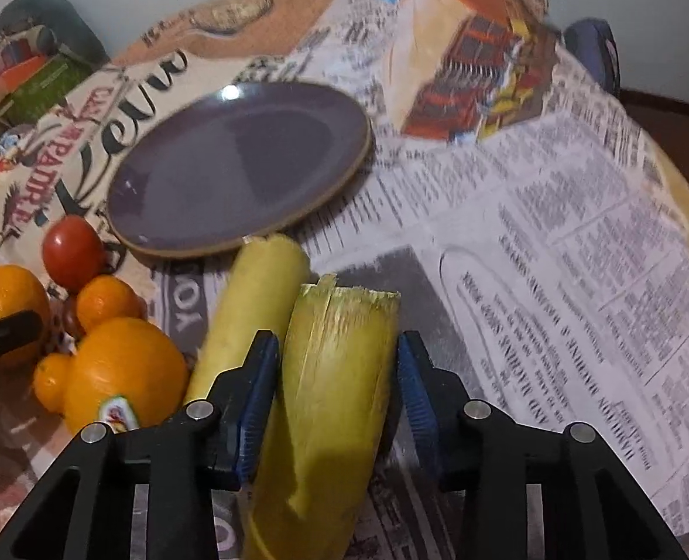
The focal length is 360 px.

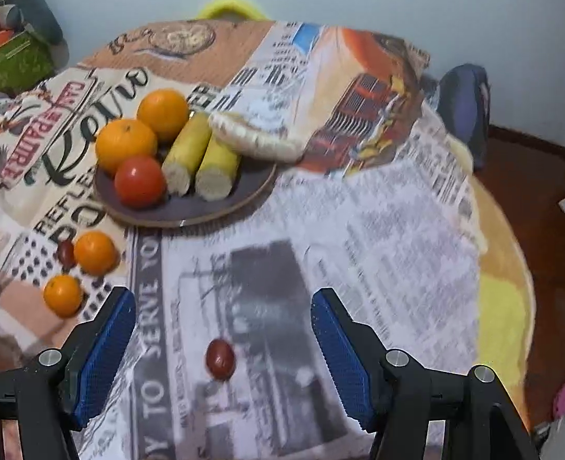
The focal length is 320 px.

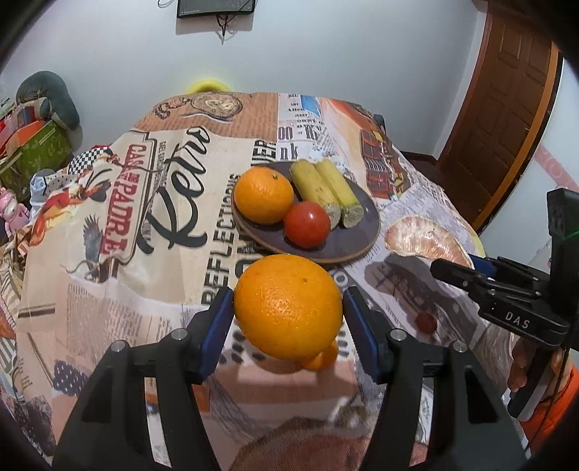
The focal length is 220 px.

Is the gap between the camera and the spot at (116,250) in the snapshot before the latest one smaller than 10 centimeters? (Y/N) N.
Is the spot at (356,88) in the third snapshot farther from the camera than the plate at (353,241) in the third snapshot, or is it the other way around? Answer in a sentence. Comparing how far the spot at (356,88) in the third snapshot and the plate at (353,241) in the third snapshot are from the camera, the farther is the spot at (356,88) in the third snapshot.
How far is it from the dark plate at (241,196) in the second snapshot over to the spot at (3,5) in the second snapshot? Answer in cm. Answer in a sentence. The direct distance between the dark plate at (241,196) in the second snapshot and the spot at (3,5) in the second snapshot works out to 167.6 centimeters.
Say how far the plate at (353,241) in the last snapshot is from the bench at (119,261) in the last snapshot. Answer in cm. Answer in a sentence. The plate at (353,241) in the last snapshot and the bench at (119,261) in the last snapshot are 26.7 centimeters apart.
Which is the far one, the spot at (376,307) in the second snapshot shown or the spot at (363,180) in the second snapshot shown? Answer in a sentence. As for the spot at (376,307) in the second snapshot shown and the spot at (363,180) in the second snapshot shown, the farther away is the spot at (363,180) in the second snapshot shown.
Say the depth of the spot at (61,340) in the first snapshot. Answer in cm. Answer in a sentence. Looking through the camera, the spot at (61,340) in the first snapshot is about 17.7 centimeters away.
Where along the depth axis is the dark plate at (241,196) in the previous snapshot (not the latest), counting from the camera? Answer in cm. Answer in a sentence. The camera's distance to the dark plate at (241,196) in the previous snapshot (not the latest) comes out to 29.4 centimeters.
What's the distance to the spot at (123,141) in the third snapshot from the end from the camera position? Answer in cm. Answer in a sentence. Relative to the camera, the spot at (123,141) in the third snapshot from the end sits at a depth of 29.9 centimeters.
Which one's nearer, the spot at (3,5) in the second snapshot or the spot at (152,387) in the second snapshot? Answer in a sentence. Looking at the spot at (3,5) in the second snapshot and the spot at (152,387) in the second snapshot, what sits nearer the lens is the spot at (152,387) in the second snapshot.
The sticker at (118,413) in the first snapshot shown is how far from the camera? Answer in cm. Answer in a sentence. The range from the camera to the sticker at (118,413) in the first snapshot shown is 9.8 centimeters.
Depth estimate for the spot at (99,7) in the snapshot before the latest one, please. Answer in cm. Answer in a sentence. Along the camera's viewing axis, the spot at (99,7) in the snapshot before the latest one is 104.9 centimeters out.
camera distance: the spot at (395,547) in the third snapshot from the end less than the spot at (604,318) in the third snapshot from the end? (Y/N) Y.
